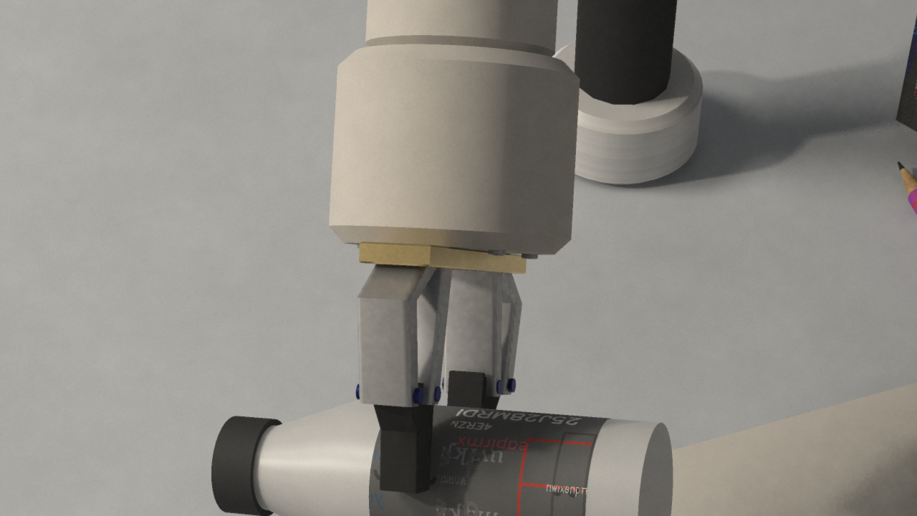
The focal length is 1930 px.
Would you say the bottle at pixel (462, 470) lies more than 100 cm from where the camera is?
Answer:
No.
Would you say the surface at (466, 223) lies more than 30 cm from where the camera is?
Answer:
Yes.
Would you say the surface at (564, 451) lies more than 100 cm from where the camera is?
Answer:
No.
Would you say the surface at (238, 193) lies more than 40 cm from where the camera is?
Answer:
Yes.
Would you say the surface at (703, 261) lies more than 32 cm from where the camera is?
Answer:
Yes.
